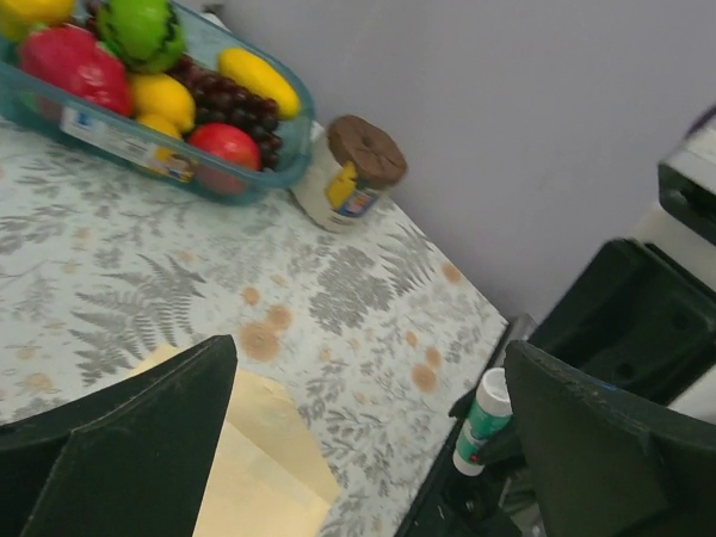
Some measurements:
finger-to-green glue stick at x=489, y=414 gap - 3.9 in
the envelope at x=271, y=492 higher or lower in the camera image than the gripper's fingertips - Lower
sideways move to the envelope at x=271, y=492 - Left by 3.5 in
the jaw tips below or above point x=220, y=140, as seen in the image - Below
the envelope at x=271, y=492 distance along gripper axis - 1.8 in
